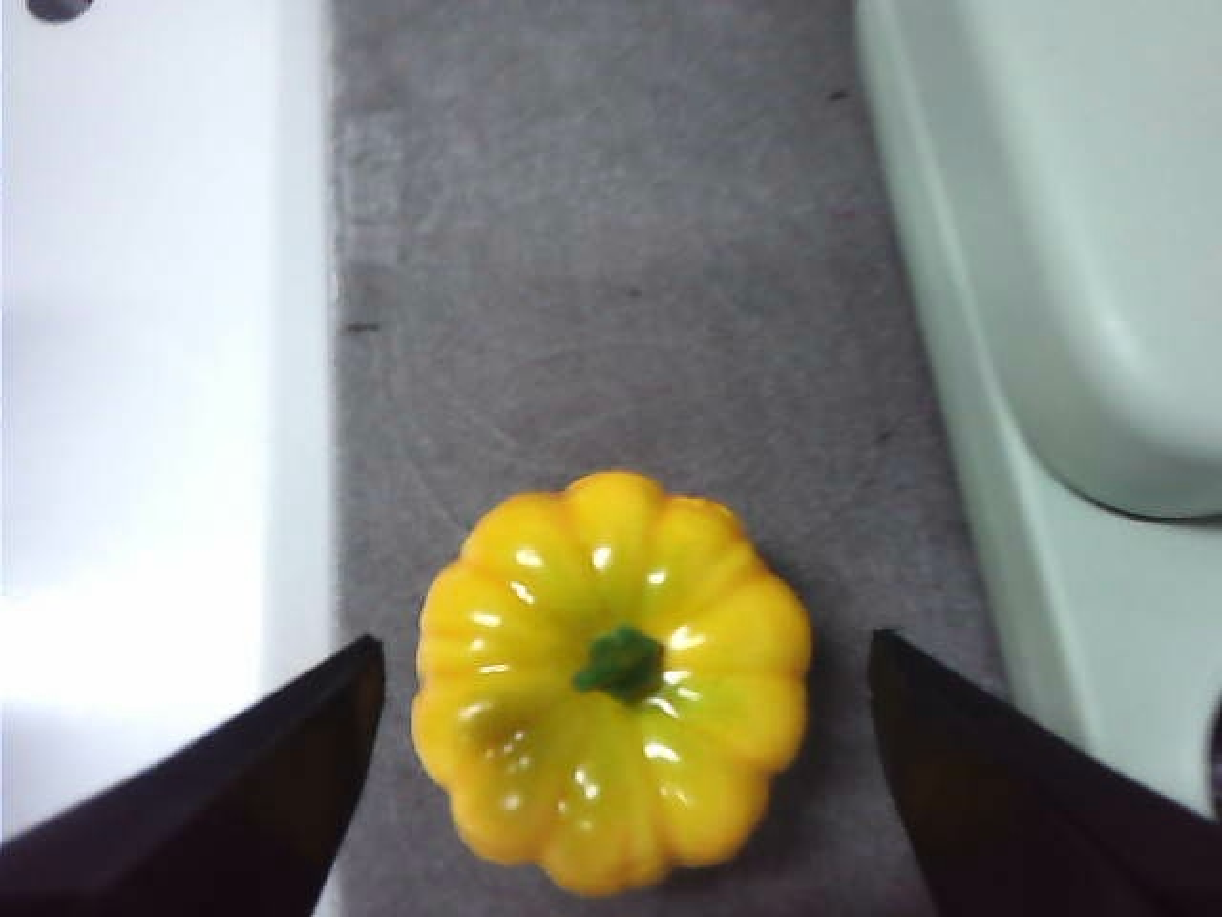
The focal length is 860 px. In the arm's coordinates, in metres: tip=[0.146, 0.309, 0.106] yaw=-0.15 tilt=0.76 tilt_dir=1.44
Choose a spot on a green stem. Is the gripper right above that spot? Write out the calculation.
Green stem: at (625, 658)
Spot straight below the gripper: (633, 691)
Offset right in the picture: about -0.001 m
Offset up in the picture: about 0.006 m
Picture right, in the arm's axes = (cos(yaw), sin(yaw)) = (cos(-0.15), sin(-0.15)) = (0.989, -0.149)
Picture up, in the arm's axes = (-sin(yaw), cos(yaw)) = (0.149, 0.989)
Move = offset right * picture right + offset up * picture up = -0.001 * (0.989, -0.149) + 0.006 * (0.149, 0.989) = (0.000, 0.006) m
Goal = tip + move = (0.146, 0.309) + (0.000, 0.006) = (0.146, 0.315) m
Distance to move = sqrt(0.000^2 + 0.006^2) = 0.006 m
Lined up (within 0.02 m)? 0.006 < 0.02, so yes
